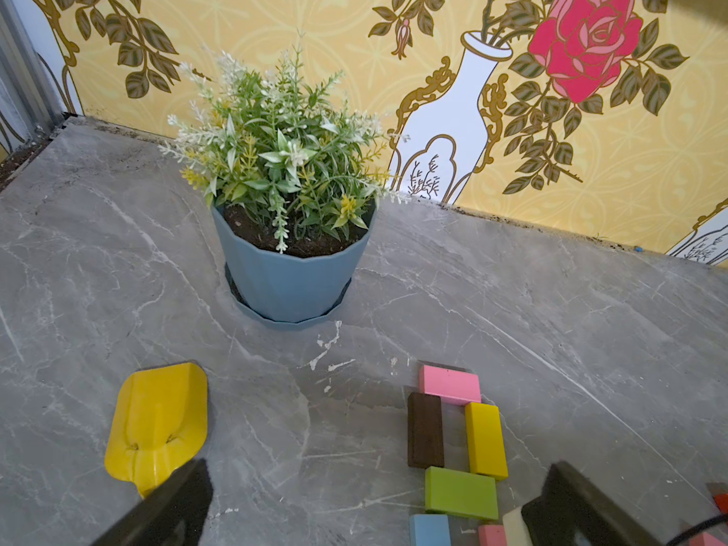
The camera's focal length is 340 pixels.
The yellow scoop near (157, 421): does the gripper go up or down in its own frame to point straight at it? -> down
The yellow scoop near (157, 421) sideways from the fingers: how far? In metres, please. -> 0.158 metres left
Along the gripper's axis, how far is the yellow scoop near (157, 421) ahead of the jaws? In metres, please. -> 0.123 metres
